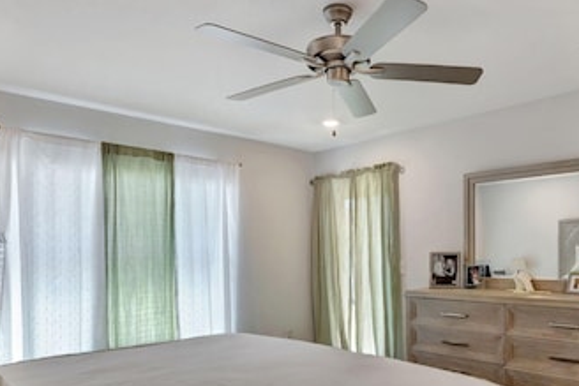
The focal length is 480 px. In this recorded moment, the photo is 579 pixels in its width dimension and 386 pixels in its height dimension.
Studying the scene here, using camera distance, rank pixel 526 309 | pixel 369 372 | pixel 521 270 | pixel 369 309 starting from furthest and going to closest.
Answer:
pixel 369 309, pixel 521 270, pixel 526 309, pixel 369 372

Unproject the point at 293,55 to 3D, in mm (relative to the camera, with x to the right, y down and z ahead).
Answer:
(33, -544, 2076)

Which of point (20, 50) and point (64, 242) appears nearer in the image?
point (20, 50)

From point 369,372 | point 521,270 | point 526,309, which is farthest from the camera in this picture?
point 521,270

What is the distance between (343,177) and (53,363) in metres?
3.09

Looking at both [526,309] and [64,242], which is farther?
[64,242]

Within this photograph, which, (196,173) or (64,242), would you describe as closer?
(64,242)

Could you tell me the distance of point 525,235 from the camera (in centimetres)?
334

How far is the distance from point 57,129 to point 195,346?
2041 mm

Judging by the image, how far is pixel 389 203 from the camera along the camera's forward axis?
4258mm

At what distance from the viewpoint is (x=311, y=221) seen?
16.5ft

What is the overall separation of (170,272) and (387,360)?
237cm

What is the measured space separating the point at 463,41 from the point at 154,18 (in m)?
1.52

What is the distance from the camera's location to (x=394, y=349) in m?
4.04

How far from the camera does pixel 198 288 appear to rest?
421 centimetres

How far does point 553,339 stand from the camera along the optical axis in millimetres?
2602

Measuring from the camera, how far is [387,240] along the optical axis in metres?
4.20

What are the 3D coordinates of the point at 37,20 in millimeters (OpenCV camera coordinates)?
(-1149, -774, 2534)

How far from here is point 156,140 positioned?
13.9 ft

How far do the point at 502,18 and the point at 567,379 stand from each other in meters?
2.00

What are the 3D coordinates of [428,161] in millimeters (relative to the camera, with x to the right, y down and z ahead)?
(1211, -253, 4096)

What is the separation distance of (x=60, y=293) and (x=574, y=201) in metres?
3.66

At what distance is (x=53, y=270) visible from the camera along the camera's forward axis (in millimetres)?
3562
